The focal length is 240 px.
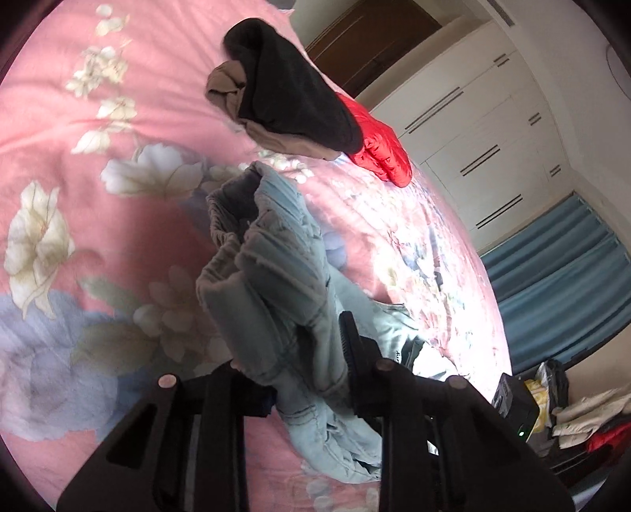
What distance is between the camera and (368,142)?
433mm

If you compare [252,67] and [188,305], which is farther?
[252,67]

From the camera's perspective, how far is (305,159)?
35.0cm

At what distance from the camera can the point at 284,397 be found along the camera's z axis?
78mm

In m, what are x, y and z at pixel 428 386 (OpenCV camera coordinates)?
(0.039, 0.045, 0.069)

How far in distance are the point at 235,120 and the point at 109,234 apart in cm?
23.6

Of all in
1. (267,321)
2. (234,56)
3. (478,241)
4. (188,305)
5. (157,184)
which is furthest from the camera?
(478,241)

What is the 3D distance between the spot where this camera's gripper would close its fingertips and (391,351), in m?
0.165

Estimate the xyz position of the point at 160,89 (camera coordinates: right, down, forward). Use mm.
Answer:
(-184, -199, 189)

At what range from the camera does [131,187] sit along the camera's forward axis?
0.456 feet

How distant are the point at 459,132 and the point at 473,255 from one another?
5.393ft

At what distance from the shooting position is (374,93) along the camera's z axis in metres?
2.213

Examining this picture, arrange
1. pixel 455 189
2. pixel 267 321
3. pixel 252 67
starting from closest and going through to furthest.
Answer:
pixel 267 321
pixel 252 67
pixel 455 189

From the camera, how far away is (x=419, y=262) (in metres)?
0.472

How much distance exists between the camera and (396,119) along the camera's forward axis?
2.023 metres

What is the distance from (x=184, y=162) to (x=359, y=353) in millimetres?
214

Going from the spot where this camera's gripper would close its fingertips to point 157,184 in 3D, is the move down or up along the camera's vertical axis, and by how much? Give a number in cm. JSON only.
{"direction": "up", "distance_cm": 9.4}

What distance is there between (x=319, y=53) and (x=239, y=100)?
128.65 inches

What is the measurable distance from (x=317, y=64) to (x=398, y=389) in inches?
141.50

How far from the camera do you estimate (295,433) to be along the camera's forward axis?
0.283 feet

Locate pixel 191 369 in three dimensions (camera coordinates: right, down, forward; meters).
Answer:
(-0.074, 0.067, 0.119)

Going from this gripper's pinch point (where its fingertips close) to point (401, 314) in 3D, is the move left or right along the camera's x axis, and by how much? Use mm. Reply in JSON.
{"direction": "right", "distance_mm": 101}

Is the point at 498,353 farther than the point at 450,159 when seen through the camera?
No

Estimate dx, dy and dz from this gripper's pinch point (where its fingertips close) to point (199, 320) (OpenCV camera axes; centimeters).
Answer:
(-7.4, 0.6, 0.7)

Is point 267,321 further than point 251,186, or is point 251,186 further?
point 251,186

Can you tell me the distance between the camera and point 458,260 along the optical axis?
72.8 centimetres

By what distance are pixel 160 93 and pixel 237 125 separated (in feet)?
0.379
